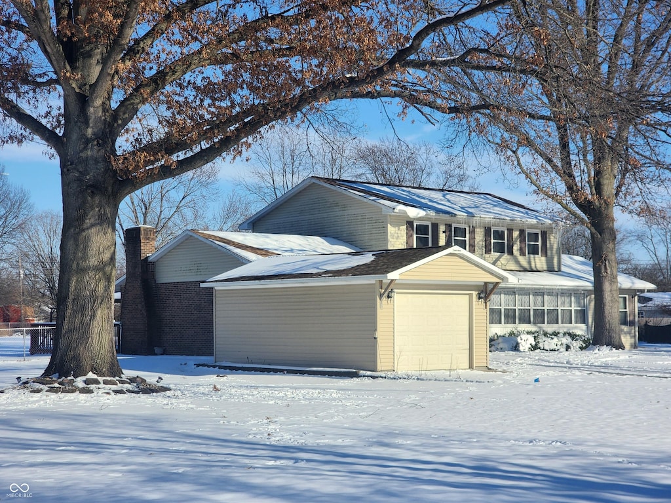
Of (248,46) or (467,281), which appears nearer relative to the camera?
(248,46)

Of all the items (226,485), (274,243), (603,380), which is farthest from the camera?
(274,243)

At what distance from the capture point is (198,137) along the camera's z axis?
16969 mm

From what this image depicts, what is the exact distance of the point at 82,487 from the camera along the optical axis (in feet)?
25.0

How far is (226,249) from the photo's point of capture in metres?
28.1

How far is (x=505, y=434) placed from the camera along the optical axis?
11.0 meters

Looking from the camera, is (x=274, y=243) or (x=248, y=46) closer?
(x=248, y=46)

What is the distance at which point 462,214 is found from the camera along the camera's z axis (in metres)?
33.6

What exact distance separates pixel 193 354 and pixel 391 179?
32686 mm

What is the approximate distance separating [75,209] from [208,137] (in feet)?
10.7

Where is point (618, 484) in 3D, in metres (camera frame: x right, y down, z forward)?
(2.92, 2.41, 7.90)

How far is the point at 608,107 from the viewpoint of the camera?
57.4 feet

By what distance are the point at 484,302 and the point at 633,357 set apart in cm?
975

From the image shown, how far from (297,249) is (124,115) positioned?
13.9 meters

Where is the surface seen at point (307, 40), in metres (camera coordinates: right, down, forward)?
(-0.60, -4.52, 16.42)

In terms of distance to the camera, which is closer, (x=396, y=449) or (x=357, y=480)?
(x=357, y=480)

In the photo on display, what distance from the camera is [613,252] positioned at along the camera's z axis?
3312 centimetres

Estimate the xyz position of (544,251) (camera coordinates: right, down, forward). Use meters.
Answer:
(10.30, -0.02, 37.75)

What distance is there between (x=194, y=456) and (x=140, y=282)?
22238 millimetres

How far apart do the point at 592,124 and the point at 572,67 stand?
1.42 meters

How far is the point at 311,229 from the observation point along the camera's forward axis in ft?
114

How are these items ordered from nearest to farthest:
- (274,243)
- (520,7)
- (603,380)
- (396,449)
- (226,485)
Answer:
(226,485)
(396,449)
(520,7)
(603,380)
(274,243)

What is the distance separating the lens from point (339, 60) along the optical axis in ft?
52.3
